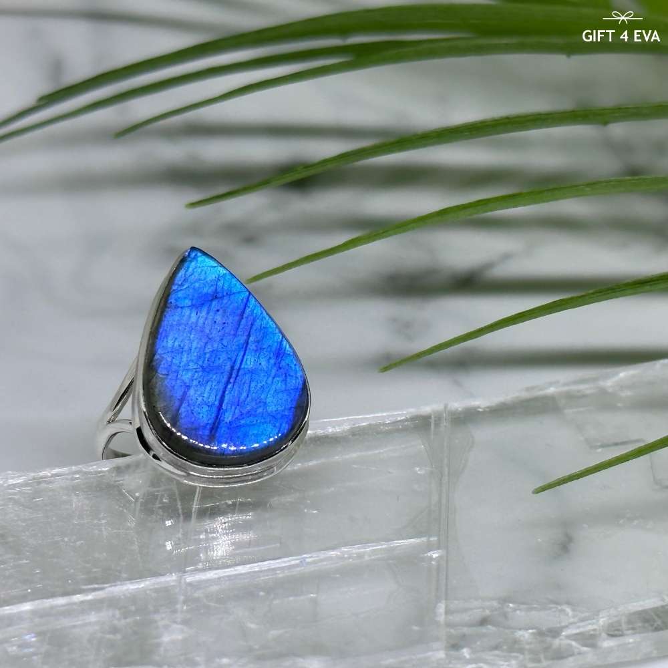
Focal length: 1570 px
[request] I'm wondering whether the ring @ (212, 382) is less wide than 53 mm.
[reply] Yes.
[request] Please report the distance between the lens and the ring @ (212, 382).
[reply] 177 mm.
